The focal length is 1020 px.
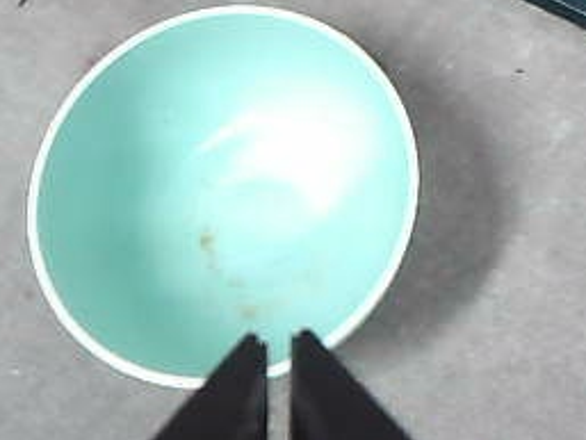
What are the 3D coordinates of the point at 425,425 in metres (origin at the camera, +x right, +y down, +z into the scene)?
(0.041, 0.063, 0.328)

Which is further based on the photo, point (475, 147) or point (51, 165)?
point (475, 147)

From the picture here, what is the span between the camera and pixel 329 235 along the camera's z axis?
13.81 inches

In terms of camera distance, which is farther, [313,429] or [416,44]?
[416,44]

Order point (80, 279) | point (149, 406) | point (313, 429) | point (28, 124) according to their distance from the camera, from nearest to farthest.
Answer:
point (313, 429) < point (80, 279) < point (149, 406) < point (28, 124)

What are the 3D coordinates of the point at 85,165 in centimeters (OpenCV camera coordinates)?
(-6.9, -1.8, 33.8)

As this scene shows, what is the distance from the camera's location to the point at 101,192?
343mm

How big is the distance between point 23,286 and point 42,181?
6.1cm

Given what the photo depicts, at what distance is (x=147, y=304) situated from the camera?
33.7 centimetres

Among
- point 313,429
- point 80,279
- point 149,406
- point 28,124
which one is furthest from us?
point 28,124

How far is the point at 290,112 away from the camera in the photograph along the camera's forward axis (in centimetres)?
35.8

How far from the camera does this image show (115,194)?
1.141 ft

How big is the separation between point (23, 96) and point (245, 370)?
304 millimetres

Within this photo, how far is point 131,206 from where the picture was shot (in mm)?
352

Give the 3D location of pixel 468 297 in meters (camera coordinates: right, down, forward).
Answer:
(0.057, 0.025, 0.337)

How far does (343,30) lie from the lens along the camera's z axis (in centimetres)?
37.4

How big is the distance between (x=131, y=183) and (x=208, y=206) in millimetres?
29

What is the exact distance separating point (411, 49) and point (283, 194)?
70 millimetres

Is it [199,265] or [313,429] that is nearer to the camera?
[313,429]

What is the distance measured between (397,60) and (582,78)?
0.064 metres

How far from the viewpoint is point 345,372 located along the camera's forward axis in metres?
0.111

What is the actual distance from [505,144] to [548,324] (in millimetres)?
62

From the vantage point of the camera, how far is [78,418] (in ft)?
1.153
